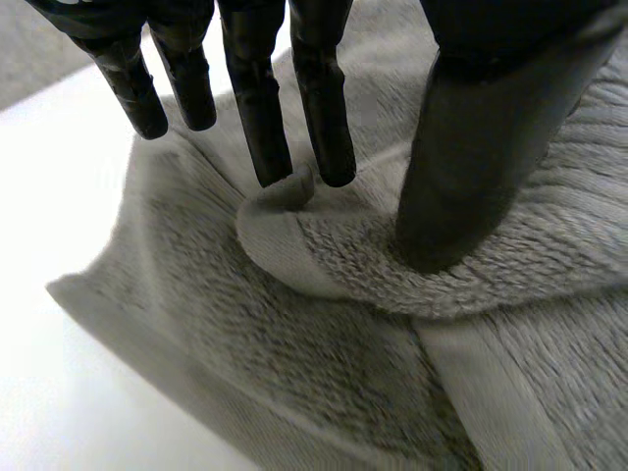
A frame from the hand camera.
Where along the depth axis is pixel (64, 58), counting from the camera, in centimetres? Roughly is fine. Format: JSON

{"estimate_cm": 52}

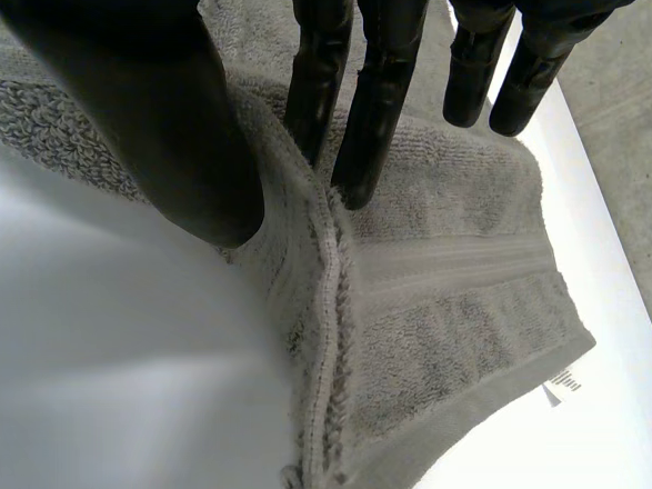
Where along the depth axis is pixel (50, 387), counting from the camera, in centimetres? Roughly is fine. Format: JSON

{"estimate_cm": 12}

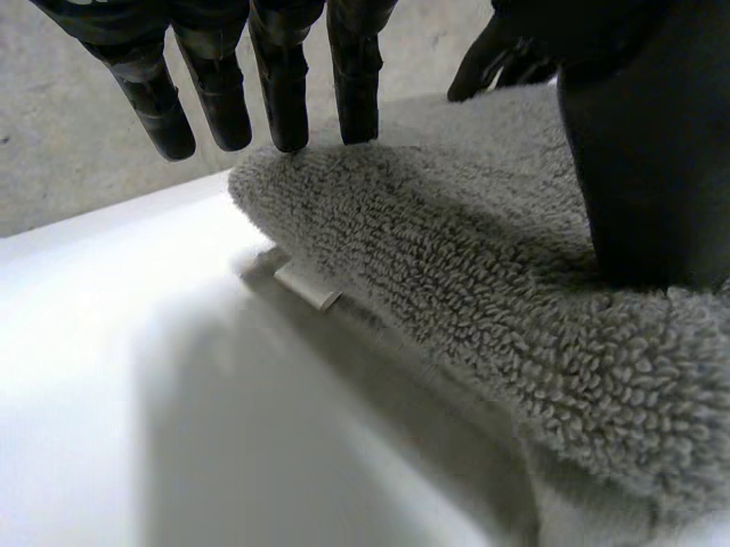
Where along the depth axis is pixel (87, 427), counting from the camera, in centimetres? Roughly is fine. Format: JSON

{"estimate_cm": 18}

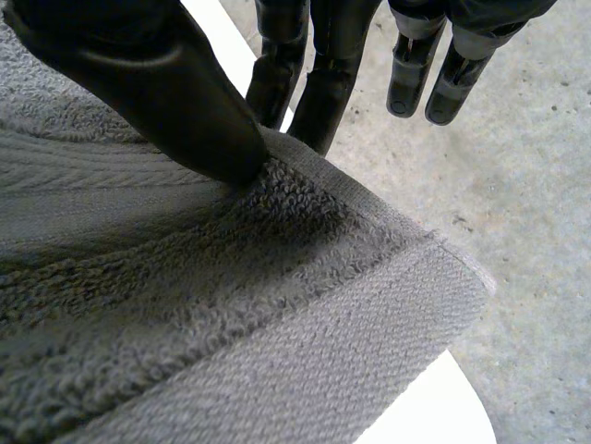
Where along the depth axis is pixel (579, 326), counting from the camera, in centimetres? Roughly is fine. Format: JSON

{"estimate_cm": 42}

